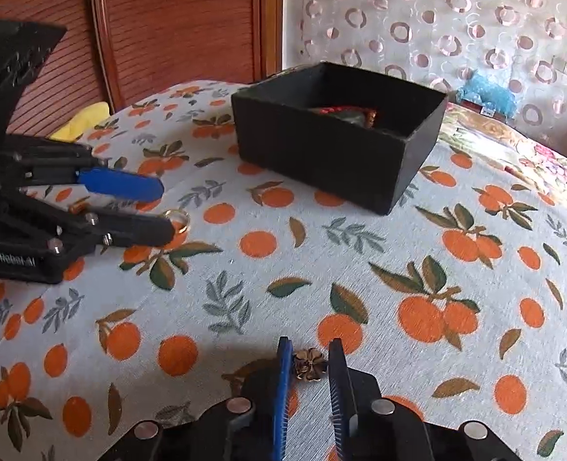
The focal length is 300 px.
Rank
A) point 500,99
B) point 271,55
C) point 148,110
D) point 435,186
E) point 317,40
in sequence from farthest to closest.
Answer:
point 271,55 > point 317,40 > point 500,99 > point 148,110 > point 435,186

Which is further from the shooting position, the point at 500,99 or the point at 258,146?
the point at 500,99

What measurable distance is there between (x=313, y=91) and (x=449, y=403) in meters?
0.275

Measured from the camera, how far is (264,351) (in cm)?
12.7

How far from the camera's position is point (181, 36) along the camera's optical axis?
86.2 centimetres

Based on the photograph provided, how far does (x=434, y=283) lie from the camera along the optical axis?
0.147 meters

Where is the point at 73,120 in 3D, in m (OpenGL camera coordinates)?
(-0.473, 0.265, -0.527)

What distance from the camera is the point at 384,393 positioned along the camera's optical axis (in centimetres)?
10.9

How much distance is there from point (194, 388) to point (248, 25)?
1367 mm

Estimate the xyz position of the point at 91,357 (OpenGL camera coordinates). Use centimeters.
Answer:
(-10.3, -6.1, -12.5)

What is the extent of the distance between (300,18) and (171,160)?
7.210 ft

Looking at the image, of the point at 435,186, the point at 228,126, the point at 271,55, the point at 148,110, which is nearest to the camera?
the point at 435,186

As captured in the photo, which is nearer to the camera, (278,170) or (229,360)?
(229,360)

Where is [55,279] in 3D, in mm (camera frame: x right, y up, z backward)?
(-95, -16, -98)

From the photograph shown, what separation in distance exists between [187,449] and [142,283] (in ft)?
0.384

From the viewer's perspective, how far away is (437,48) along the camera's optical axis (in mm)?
1470

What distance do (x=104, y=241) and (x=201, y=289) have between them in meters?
0.057

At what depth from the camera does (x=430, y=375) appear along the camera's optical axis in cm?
11.2

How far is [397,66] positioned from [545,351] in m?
2.073

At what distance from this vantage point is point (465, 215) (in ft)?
0.609

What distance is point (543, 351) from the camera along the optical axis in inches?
4.32

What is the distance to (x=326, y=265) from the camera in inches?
6.29

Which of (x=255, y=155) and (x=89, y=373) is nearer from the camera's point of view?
(x=89, y=373)
